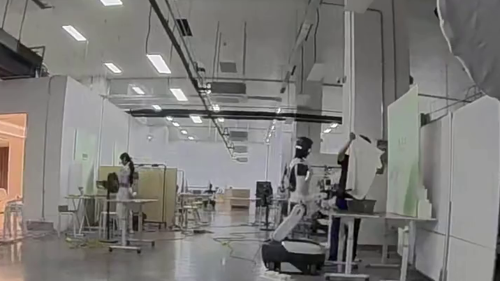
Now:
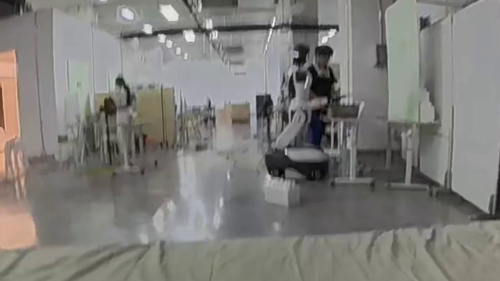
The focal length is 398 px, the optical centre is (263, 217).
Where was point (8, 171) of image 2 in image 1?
[6, 233]
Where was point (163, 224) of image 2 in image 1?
out of view
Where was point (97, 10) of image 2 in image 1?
[109, 84]
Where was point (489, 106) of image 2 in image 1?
[486, 203]
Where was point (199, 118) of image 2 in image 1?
[199, 201]
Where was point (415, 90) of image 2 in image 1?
[413, 186]
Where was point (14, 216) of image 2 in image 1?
[6, 280]
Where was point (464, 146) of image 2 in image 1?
[460, 243]
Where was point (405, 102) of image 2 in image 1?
[403, 198]
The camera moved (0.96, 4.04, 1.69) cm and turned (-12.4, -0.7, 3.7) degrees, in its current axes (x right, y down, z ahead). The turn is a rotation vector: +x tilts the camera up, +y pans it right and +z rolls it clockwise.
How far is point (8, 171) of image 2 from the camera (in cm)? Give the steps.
Match in image 1: (6, 233)
Lens distortion: too large to triangulate
Estimated depth ~ 555.9 cm
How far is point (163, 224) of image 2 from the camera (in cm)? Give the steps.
Match in image 1: out of view, so can't triangulate
Estimated depth ~ 308.8 cm
